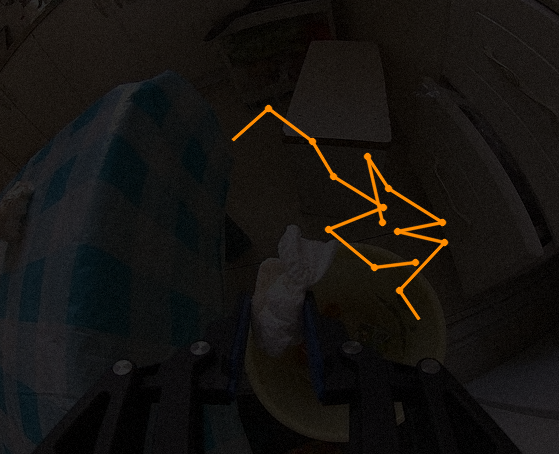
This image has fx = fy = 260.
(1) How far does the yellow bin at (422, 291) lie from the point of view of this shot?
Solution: Approximately 9.5 inches.
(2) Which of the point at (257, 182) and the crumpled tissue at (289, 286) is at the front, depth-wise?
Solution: The crumpled tissue at (289, 286), by the look of it.
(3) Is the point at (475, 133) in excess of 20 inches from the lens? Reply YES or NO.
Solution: NO
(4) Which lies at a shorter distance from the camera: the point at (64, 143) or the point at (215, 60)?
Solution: The point at (64, 143).
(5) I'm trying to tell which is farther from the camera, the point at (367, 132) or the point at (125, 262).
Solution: The point at (367, 132).
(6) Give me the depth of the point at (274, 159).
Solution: The point at (274, 159) sits about 27.6 inches away.
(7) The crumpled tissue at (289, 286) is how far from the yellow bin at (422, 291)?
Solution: I'd say 8.0 inches.
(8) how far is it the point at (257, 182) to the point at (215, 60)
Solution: About 23.4 inches, straight-line.
